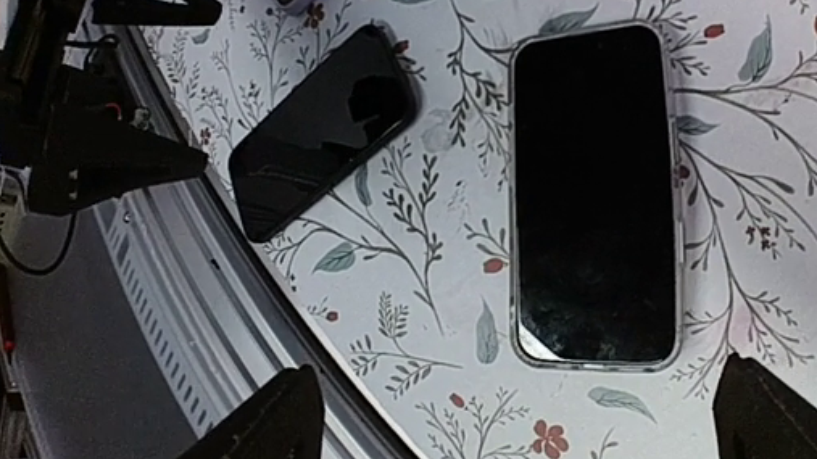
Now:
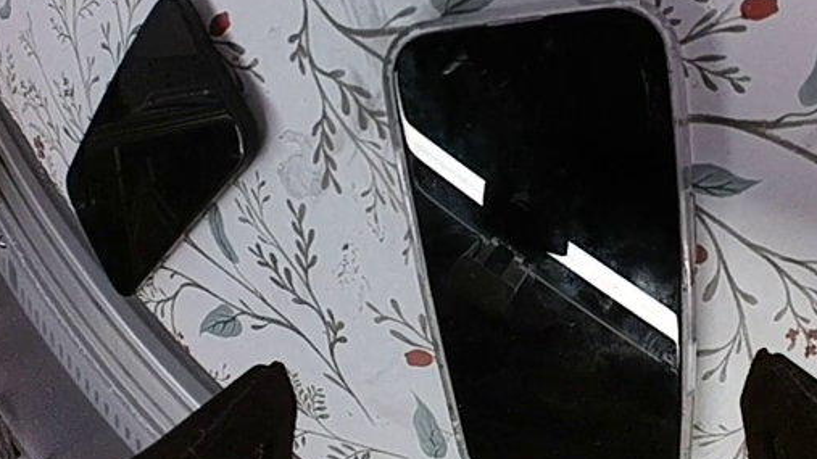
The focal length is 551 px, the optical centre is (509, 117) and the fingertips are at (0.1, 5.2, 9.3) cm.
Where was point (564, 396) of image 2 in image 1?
[592, 271]
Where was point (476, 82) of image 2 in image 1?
[559, 68]
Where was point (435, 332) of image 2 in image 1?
[514, 235]
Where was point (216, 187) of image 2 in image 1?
[371, 149]
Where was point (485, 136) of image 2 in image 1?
[561, 99]
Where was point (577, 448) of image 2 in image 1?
[600, 319]
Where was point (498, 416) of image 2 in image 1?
[546, 291]
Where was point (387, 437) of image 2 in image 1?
[451, 347]
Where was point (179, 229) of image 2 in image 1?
[327, 185]
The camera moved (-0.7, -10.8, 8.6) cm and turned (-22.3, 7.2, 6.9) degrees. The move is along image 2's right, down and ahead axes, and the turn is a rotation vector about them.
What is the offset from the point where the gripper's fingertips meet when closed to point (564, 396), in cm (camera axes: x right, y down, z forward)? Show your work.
Match in image 1: (592, 271)
Lens distortion: noticeable, but triangulation still works here
With the camera's turn undone = (592, 271) rotated by (22.3, -7.2, -6.9) degrees = (525, 46)
Parallax in y = 46 - 396 = -350 px
Pixels from centre = 46 - 117 = -71 px
Depth = (focal length * move down - pixels from centre * move ahead) / parallax = (551 * (-10.8) - (-71) * 8.6) / (-350) = (-5950.8 - (-610.6)) / (-350) = -5340.2 / (-350) = 15.3 cm
Right of the camera: about 1.7 cm
Down from the camera: about 8.5 cm
Offset = (right, down, depth) - fingertips = (1.7, 8.5, 15.3) - (0.1, 5.2, 9.3) = (1.6, 3.3, 6.0) cm
Between the fingers? no
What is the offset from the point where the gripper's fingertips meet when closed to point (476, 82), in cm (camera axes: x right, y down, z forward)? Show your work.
Match in image 1: (559, 68)
Lens distortion: small
With the camera's turn undone = (559, 68) rotated by (22.3, -7.2, -6.9) degrees = (470, -170)
Parallax in y = -170 - 82 = -252 px
Pixels from centre = -170 - 117 = -287 px
Depth = (focal length * move down - pixels from centre * move ahead) / parallax = (551 * (-10.8) - (-287) * 8.6) / (-252) = (-5950.8 - (-2468.2)) / (-252) = -3482.6 / (-252) = 13.8 cm
Right of the camera = (x - centre x) * depth / focal length = (476 - 509) * 13.8 / 551 = -0.8 cm
Down from the camera = (y - centre y) * depth / focal length = (82 - 117) * 13.8 / 551 = -0.9 cm
Offset = (right, down, depth) - fingertips = (-0.8, -0.9, 13.8) - (0.1, 5.2, 9.3) = (-0.9, -6.1, 4.5) cm
Between the fingers? no
